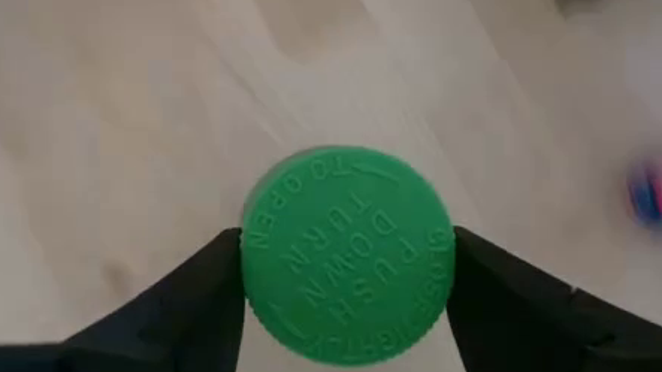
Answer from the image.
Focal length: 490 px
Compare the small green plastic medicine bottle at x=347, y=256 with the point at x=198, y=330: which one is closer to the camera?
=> Looks like the point at x=198, y=330.
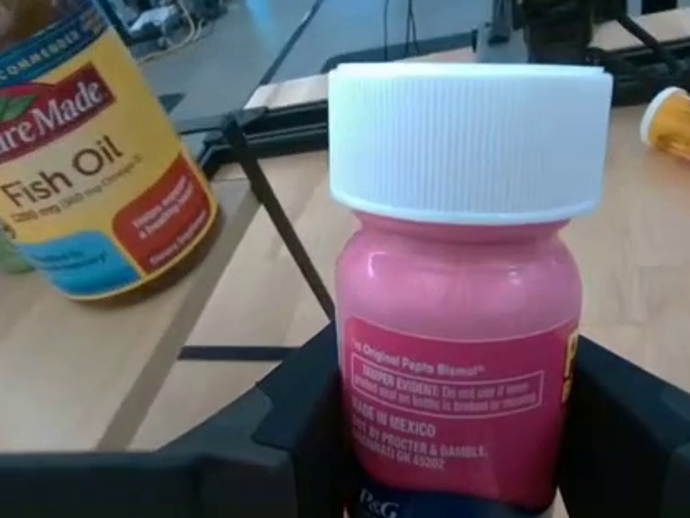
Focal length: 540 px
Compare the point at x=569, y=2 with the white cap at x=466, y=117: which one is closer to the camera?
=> Looks like the white cap at x=466, y=117.
